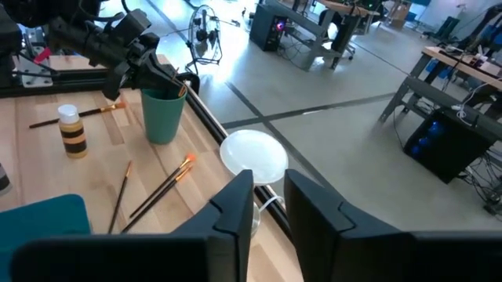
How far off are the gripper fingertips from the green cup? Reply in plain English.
41.5 centimetres.
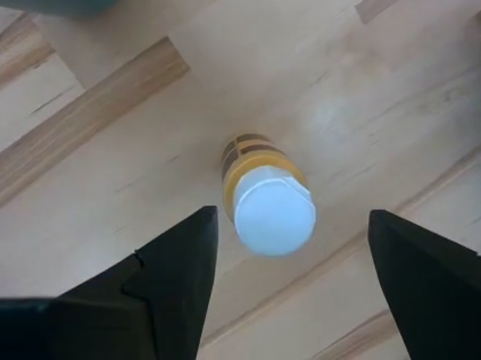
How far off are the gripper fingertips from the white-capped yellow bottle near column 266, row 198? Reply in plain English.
1.4 centimetres.
